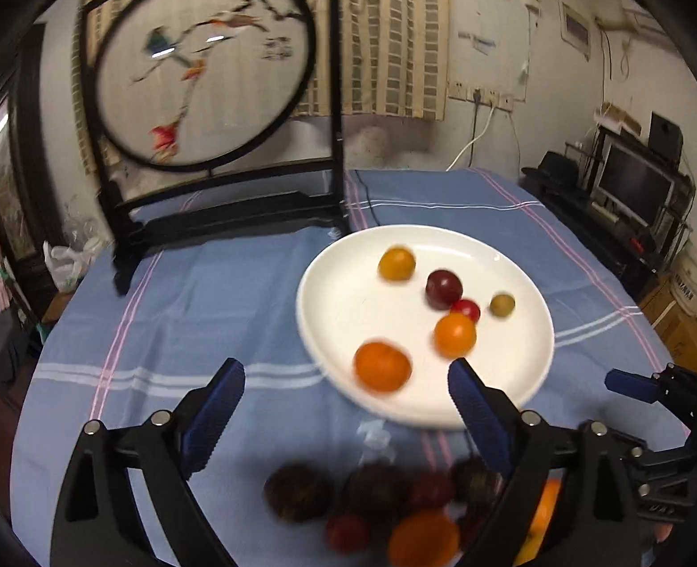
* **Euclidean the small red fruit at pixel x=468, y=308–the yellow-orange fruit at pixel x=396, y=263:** 91 millimetres
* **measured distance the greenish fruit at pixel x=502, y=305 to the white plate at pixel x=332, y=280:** 182 millimetres
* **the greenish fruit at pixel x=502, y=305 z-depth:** 252 millimetres
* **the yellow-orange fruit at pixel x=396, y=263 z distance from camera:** 290 millimetres
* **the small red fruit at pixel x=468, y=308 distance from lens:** 238 millimetres
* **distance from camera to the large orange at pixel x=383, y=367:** 182 millimetres
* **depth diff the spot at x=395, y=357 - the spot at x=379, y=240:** -146 millimetres
